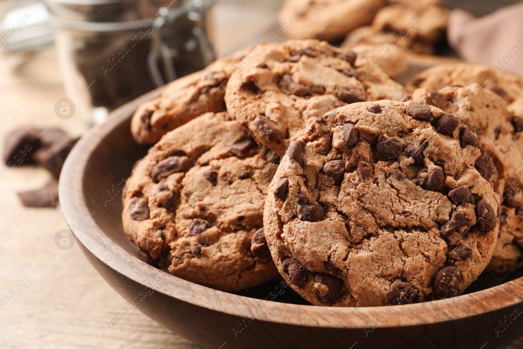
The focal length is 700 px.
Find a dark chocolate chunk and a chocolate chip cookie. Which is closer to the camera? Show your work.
Dark chocolate chunk: at (54, 155), depth: about 32.8 cm
Chocolate chip cookie: at (383, 207), depth: about 21.6 cm
Compare the depths: 21.6 < 32.8
Answer: chocolate chip cookie
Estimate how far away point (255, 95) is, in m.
0.242
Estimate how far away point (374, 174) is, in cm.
21.8
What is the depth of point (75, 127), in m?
0.395
